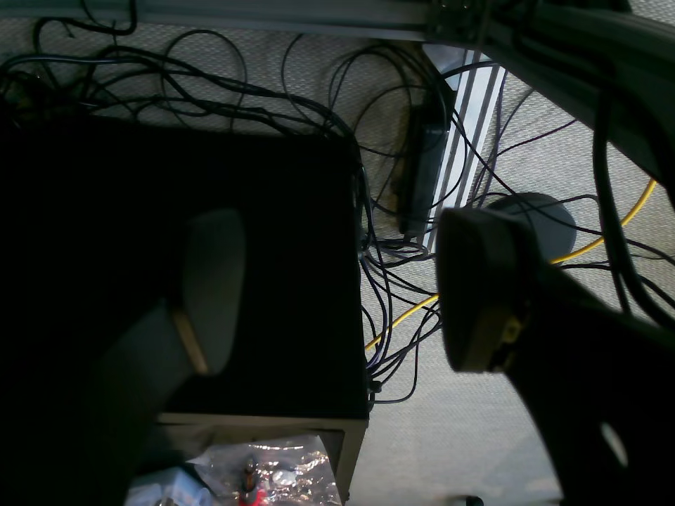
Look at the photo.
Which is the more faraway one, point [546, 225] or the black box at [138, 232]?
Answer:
Point [546, 225]
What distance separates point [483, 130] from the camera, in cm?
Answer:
59.4cm
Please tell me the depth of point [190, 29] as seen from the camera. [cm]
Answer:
53.7cm
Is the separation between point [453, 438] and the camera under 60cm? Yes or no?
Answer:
No
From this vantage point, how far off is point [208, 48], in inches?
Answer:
21.6in
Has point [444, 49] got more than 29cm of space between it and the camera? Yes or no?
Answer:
Yes
